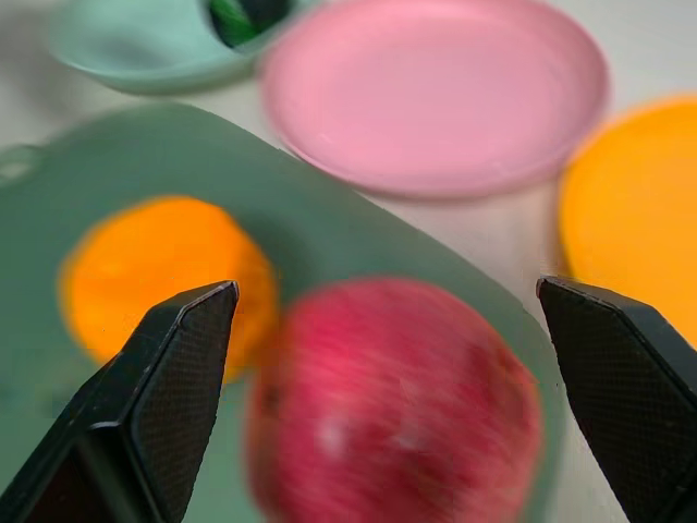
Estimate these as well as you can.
Am I right that the spot at pixel column 190, row 458 is closer to the camera than the spot at pixel column 95, row 236, or not?
Answer: yes
Answer this for the image: the spot at pixel column 295, row 484 closer to the camera than the spot at pixel column 504, row 220?
Answer: yes
Find the depth of the spot at pixel column 334, row 388. Give it in m.
Answer: 0.10
I want to know how far the spot at pixel column 534, row 63 is from the spot at pixel column 95, row 236. Give it in m.
Answer: 0.26
From the camera's point of view, is the spot at pixel column 178, row 353 more than 0.1 metres away?
Answer: no
Quick one: depth of the spot at pixel column 534, row 63, in m?
Answer: 0.26
